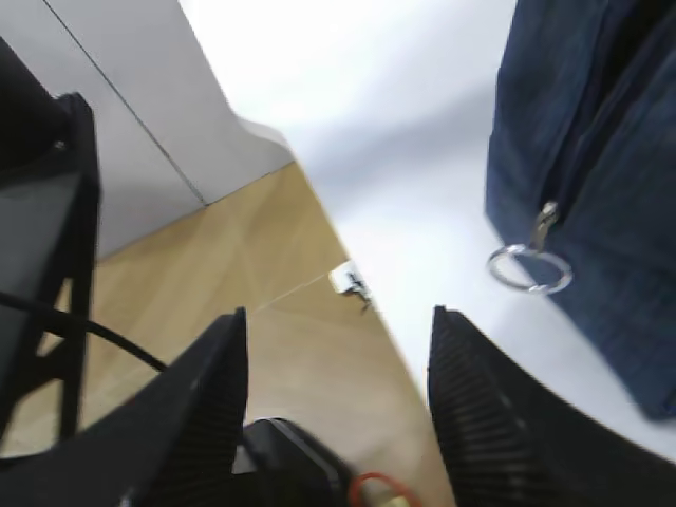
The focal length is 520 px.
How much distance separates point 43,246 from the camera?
38.6 cm

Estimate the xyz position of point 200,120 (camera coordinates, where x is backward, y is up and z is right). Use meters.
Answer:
(-1.191, 0.258, -0.322)

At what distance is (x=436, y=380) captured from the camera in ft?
0.36

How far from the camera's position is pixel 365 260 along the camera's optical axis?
30.1cm

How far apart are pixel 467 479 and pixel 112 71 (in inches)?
44.18

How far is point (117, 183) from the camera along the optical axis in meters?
1.25

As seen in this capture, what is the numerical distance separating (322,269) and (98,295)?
0.60 metres

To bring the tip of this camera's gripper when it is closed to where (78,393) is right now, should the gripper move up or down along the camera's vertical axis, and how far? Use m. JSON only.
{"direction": "down", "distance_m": 0.109}

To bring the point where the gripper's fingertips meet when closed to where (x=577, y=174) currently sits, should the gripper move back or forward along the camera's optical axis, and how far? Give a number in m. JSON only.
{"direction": "forward", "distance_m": 0.040}

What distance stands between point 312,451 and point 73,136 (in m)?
0.67

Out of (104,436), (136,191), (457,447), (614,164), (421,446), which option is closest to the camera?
(104,436)

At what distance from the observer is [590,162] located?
0.503 ft

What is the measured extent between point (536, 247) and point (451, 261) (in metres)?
0.08

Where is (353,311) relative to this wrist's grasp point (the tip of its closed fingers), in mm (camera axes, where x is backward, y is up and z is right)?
(-981, -140, 28)

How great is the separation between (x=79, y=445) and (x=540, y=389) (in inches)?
2.69

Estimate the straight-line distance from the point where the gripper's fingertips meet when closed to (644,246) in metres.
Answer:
0.10

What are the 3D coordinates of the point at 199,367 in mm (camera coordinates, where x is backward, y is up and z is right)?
(-90, -23, -24)

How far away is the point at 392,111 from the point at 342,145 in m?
0.04

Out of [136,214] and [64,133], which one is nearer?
[64,133]

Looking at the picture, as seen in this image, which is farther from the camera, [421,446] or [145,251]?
[145,251]

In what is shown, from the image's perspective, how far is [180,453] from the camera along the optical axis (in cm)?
7.4

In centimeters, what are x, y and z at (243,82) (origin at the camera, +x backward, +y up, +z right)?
(-43.4, 12.6, -8.1)

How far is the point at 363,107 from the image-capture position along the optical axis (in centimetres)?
37.5

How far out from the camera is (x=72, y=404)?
0.44 metres

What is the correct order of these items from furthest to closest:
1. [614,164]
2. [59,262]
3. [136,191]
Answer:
[136,191] → [59,262] → [614,164]

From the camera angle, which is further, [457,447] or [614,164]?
[614,164]

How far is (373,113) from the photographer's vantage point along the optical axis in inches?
14.51
